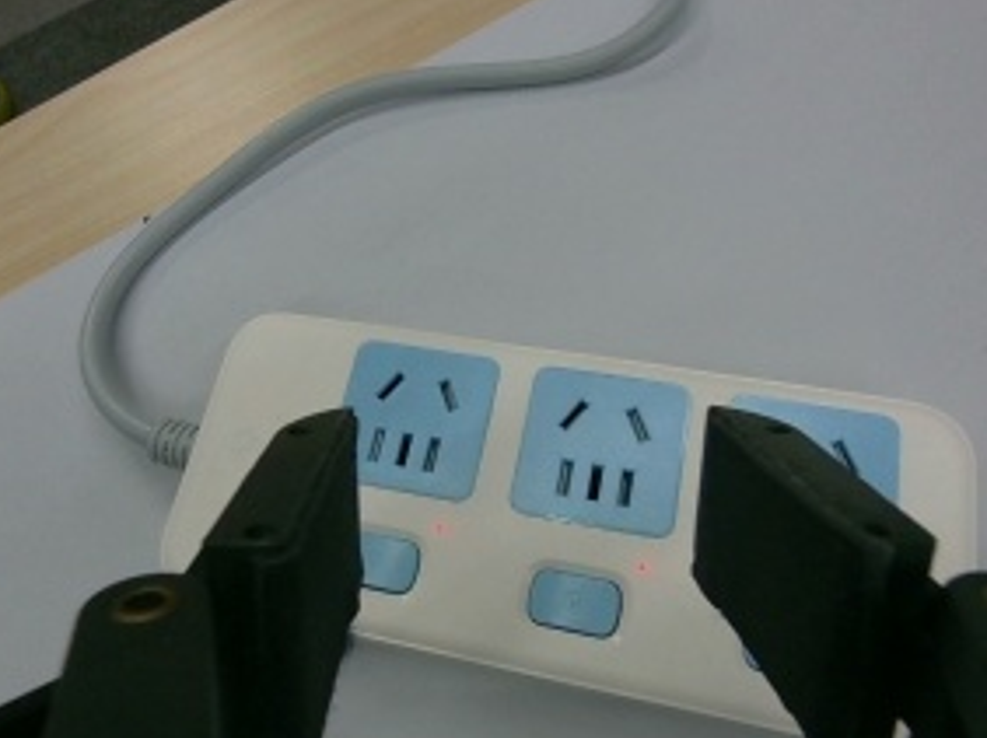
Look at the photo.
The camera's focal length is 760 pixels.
Query: I need the length of the blue button at x=575, y=599. A rough figure will do.
Result: 2 centimetres.
Query: I need the width of the blue button at x=575, y=599. A rough figure will do.
Result: 1 centimetre.
Query: Need depth of the power strip from the camera. A rough figure will do.
Result: 16 centimetres.
Query: I'd like the distance from the camera to the blue button at x=575, y=599. A rough figure will do.
Result: 15 centimetres.
